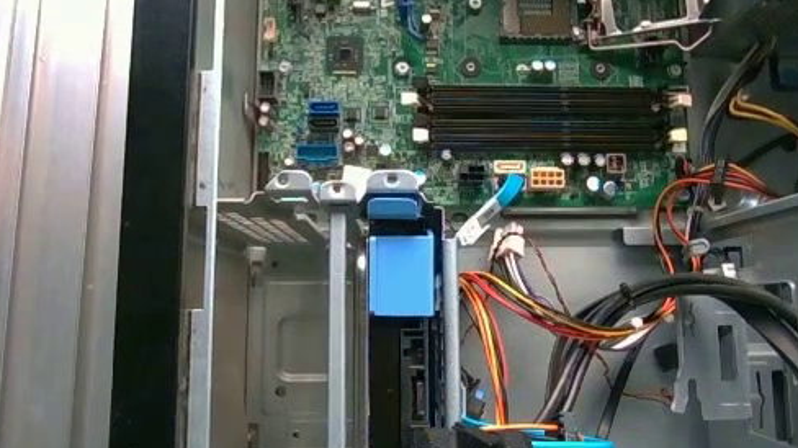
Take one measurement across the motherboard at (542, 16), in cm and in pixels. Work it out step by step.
Physical span ≈ 24.8 cm
Edge pixels: (262, 16), (697, 16)
Span in pixels = 697 − 262 = 435 px
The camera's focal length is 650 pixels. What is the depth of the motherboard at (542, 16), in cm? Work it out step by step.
Depth = focal length × physical span / span in pixels = 650 × 24.8 / 435 = 37.1 cm
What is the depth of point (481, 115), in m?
0.366
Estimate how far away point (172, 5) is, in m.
0.205
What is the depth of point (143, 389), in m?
0.189
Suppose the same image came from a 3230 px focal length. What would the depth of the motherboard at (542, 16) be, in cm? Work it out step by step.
Depth = focal length × physical span / span in pixels = 3230 × 24.8 / 435 = 184.1 cm
